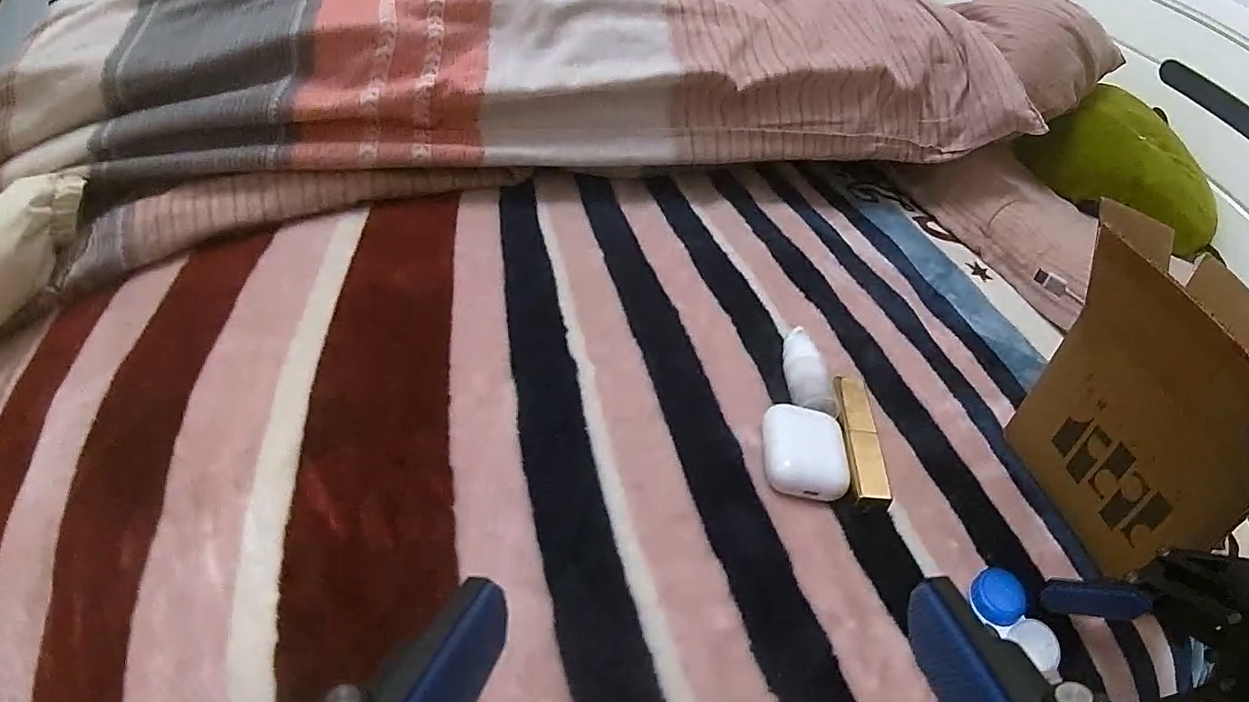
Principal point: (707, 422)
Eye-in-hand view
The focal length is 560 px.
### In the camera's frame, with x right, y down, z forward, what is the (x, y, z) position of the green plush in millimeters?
(551, -388, 537)

